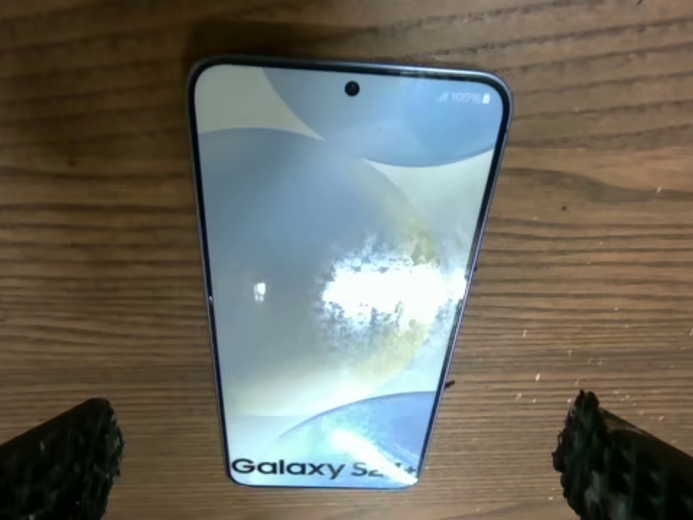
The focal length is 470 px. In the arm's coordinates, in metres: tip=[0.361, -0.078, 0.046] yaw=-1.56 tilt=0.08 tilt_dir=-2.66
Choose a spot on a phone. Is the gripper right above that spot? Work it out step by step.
Phone: pixel (348, 260)
Where the gripper would land: (340, 292)
Offset right in the image ≈ 0.003 m
Offset up in the image ≈ 0.011 m
Image right, in the arm's axes = (cos(yaw), sin(yaw)) = (cos(-1.56), sin(-1.56)) = (0.011, -1.000)
Image up, in the arm's axes = (-sin(yaw), cos(yaw)) = (1.000, 0.011)
Move = offset right · image right + offset up · image up = 0.003 · (0.011, -1.000) + 0.011 · (1.000, 0.011) = (0.011, -0.003) m
New position = tip + move = (0.361, -0.078) + (0.011, -0.003) = (0.372, -0.081) m
Length of the move = √(0.011² + (-0.003)²) = 0.011 m
Lined up (within 0.02 m)? 0.011 < 0.02, so yes
